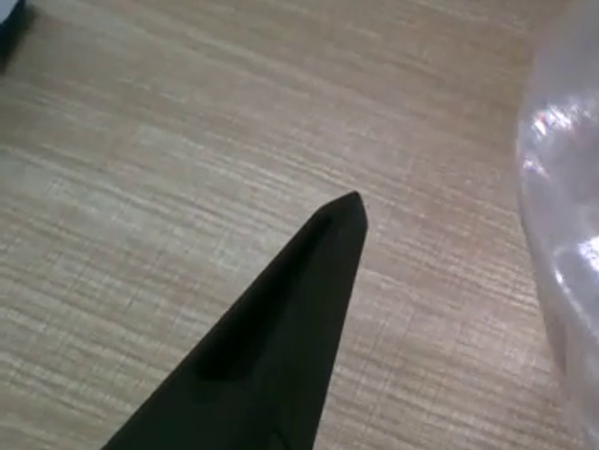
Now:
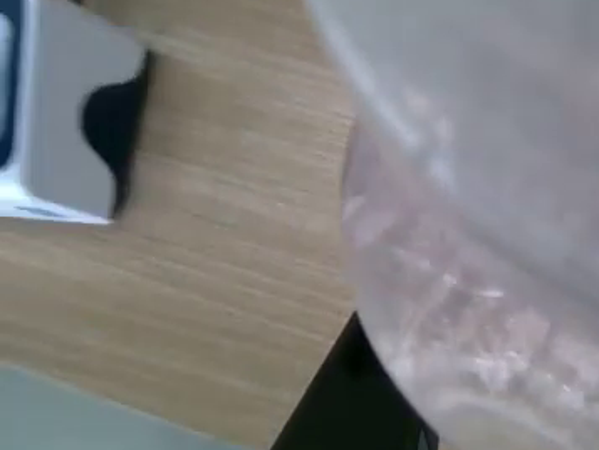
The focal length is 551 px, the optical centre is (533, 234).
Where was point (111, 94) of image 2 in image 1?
out of view
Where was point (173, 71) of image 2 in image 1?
[55, 35]
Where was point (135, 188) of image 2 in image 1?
out of view
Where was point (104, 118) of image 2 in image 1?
out of view
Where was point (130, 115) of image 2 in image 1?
out of view
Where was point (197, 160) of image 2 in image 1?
[62, 155]
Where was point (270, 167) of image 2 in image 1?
[175, 176]
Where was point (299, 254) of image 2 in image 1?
[195, 304]
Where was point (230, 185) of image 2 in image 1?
[107, 195]
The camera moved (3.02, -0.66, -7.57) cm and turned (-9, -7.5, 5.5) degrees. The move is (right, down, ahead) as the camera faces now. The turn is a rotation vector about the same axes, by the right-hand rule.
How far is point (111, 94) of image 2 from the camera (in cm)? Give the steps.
Same point in image 1: out of view, so can't triangulate
Estimated depth ≈ 29.4 cm
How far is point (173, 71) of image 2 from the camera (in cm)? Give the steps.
Same point in image 1: (55, 35)
Lens distortion: small
Corrected for the turn = (55, 35) rotated by (9, 7.5, -5.5) degrees = (126, 0)
Shift in y = 0 − 71 = -71 px
Pixels from centre = 0 − 234 = -234 px
Depth = (focal length × move down − pixels from centre × move ahead) ÷ shift = (551 × (-0.66) − (-234) × (-7.57)) ÷ (-71) = (-363.66 − 1771.38) ÷ (-71) = -2135.04 ÷ (-71) = 30.1 cm
